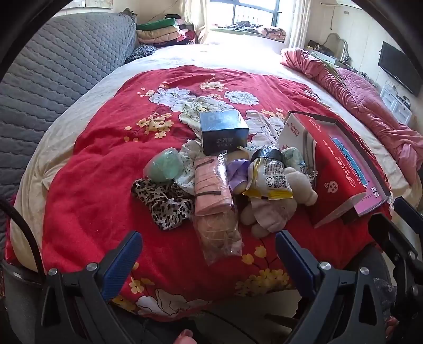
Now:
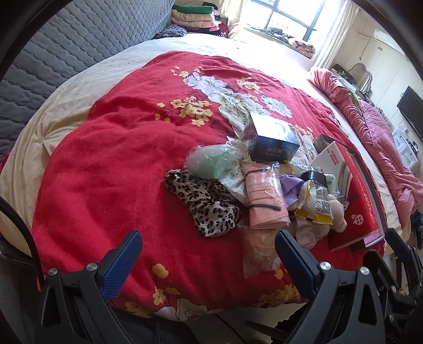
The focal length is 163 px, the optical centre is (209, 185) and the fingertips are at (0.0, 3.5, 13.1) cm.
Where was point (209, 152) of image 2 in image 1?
[156, 158]
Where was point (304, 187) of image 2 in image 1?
[250, 167]
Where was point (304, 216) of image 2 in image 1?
[259, 195]
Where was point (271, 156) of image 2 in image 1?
[224, 147]
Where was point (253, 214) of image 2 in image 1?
[196, 203]
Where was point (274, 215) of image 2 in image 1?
[214, 199]
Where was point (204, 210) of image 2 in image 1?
[160, 208]
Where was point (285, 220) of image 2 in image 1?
[226, 202]
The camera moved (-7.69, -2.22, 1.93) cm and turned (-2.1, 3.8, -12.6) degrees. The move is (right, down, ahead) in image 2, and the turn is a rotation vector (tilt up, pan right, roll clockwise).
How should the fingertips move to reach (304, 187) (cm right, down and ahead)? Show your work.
Same point in image 1: (250, 167)
Lens distortion: too large to triangulate
Estimated depth ≈ 18.0 cm
Right of the camera ≈ 11.8 cm
Down from the camera ≈ 0.3 cm
From the fingertips = (right, down, depth) - fingertips = (11.8, 0.3, 18.0) - (0.0, 3.5, 13.1) = (11.8, -3.2, 4.9) cm
Would closing now pinch that exact spot? no
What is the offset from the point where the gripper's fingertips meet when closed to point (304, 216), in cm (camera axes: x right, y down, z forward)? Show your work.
Same point in image 1: (259, 195)
Lens distortion: too large to triangulate
Estimated depth ≈ 17.9 cm
Right of the camera ≈ 12.0 cm
Down from the camera ≈ 4.0 cm
From the fingertips = (right, down, depth) - fingertips = (12.0, 4.0, 17.9) - (0.0, 3.5, 13.1) = (12.0, 0.5, 4.8) cm
Would closing now pinch that exact spot? no
